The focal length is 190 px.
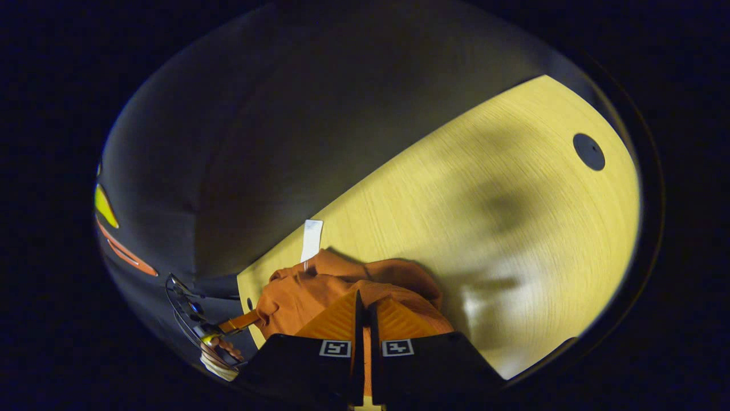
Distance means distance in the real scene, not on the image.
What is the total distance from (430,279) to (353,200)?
162mm

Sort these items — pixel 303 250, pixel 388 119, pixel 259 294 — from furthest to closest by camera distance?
pixel 259 294, pixel 303 250, pixel 388 119

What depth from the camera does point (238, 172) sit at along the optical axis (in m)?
0.140

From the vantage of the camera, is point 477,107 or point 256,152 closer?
point 256,152

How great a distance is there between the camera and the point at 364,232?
23.7 cm

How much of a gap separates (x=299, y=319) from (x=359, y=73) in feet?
1.241

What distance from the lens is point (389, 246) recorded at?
21.0cm

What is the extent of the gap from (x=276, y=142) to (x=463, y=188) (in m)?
0.189

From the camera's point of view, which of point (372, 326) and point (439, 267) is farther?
point (439, 267)

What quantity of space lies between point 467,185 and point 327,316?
185 mm

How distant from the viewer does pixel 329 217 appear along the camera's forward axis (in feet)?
0.939

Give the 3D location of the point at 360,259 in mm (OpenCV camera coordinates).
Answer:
(-7, 72, 229)

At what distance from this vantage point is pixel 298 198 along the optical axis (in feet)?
0.788

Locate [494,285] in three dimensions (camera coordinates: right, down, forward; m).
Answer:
(0.121, 0.080, 0.128)

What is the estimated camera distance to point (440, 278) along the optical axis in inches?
6.45

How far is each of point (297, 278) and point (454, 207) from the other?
252mm

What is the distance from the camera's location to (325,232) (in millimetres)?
281

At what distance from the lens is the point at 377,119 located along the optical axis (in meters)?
0.158

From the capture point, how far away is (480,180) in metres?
0.164

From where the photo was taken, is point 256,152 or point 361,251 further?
point 361,251

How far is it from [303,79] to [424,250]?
0.670 feet

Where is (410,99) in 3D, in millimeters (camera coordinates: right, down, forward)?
(42, -120, 143)

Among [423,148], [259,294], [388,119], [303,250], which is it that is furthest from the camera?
[259,294]
